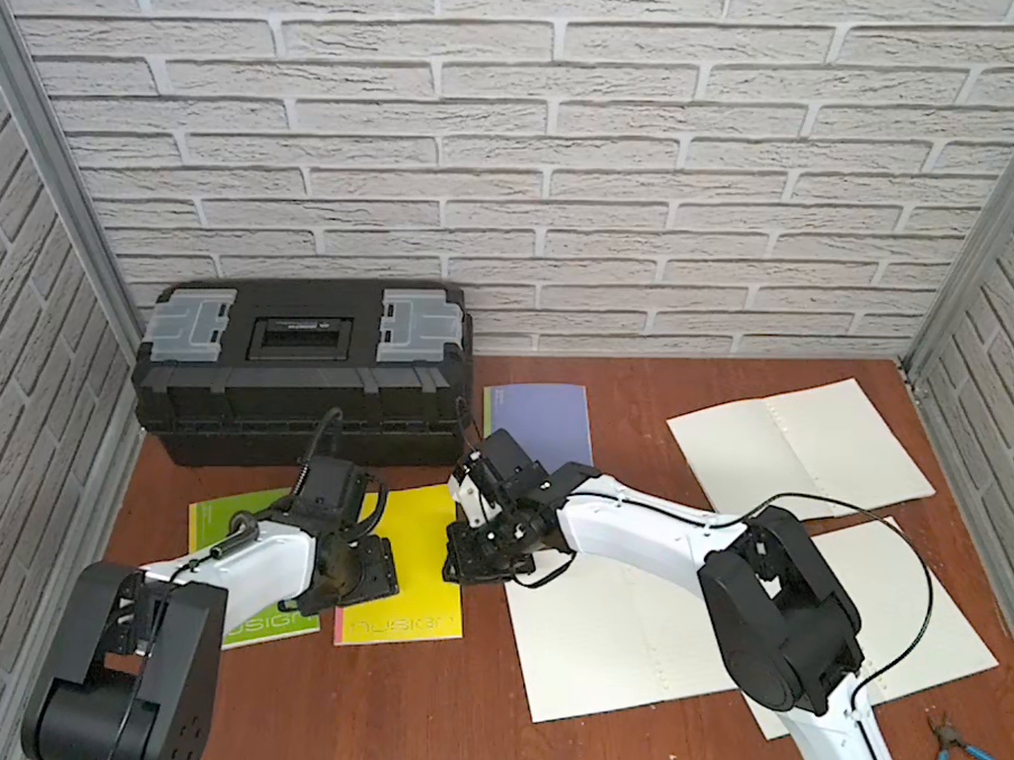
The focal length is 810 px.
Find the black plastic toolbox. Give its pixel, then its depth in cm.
(240, 372), 97.1 cm
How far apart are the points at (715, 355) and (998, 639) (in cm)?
53.7
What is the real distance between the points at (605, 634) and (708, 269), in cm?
54.2
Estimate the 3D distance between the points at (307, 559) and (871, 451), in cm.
81.6
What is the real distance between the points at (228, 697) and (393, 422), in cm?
36.5
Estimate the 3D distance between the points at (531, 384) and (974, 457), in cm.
63.0
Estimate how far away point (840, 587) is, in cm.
61.4
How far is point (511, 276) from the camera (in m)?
1.170
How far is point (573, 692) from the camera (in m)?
0.904
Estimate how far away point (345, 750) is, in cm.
86.9
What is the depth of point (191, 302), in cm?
103.9
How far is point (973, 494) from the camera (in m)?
1.141
